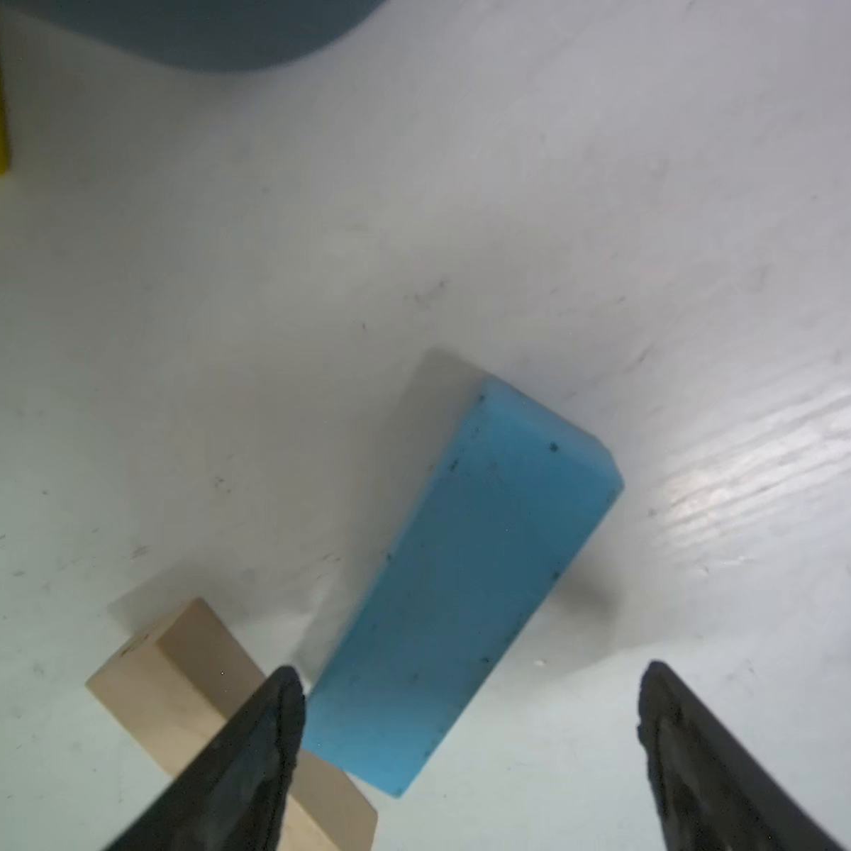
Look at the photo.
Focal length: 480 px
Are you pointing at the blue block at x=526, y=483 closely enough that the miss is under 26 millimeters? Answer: no
